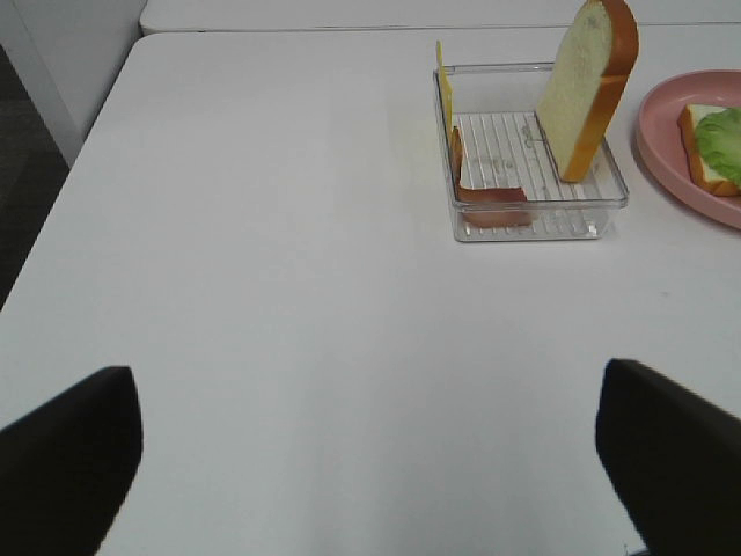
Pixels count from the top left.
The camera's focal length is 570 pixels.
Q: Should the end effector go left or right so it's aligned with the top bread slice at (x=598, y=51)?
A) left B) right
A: B)
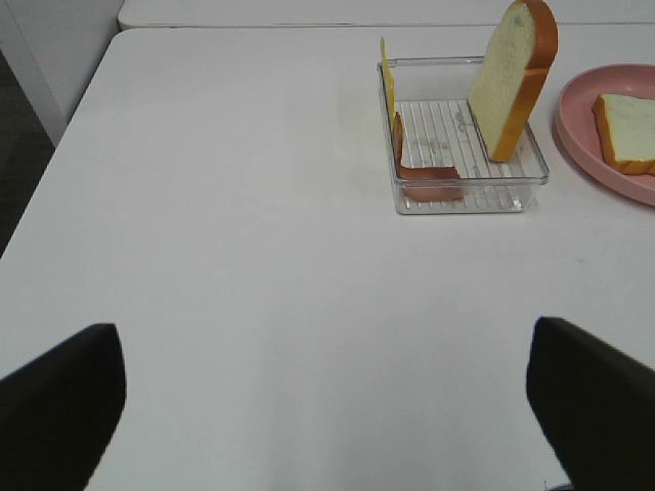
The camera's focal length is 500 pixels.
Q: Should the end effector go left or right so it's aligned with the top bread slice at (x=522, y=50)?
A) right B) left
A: A)
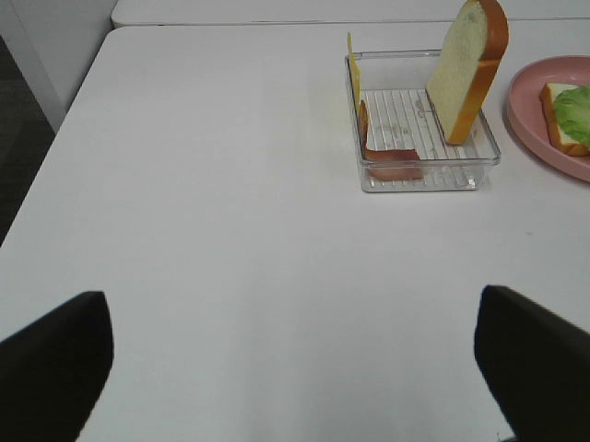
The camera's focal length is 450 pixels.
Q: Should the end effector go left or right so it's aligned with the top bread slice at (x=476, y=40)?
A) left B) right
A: B)
